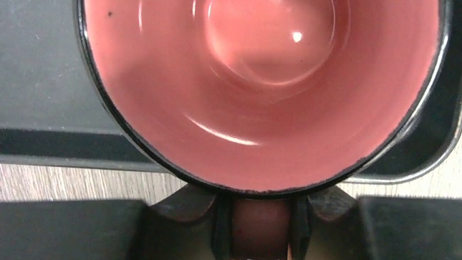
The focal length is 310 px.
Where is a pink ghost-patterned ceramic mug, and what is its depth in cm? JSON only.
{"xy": [265, 60], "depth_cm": 12.3}
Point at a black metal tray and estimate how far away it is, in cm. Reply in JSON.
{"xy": [50, 147], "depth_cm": 19.8}
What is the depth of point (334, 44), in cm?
11.6
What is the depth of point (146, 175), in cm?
21.8
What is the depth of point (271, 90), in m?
0.121
